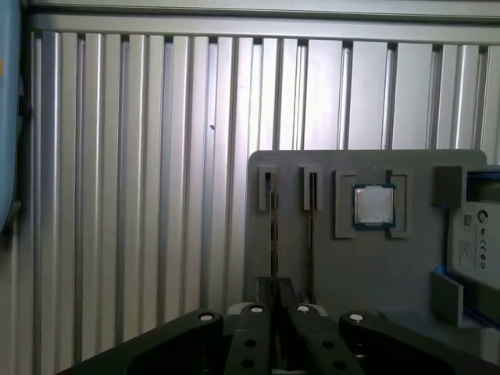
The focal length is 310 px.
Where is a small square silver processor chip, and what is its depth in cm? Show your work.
Pixel: (373, 199)
Opposite edges: (374, 184), (374, 226)
Size in pixels = 226 - 184 = 42 px
True size ≈ 3.6 cm
Depth = focal length × true size / size in pixels = 310 × 3.6 / 42 = 26.6 cm
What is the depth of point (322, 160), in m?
0.265
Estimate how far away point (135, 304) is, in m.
0.286
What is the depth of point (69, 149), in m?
0.279
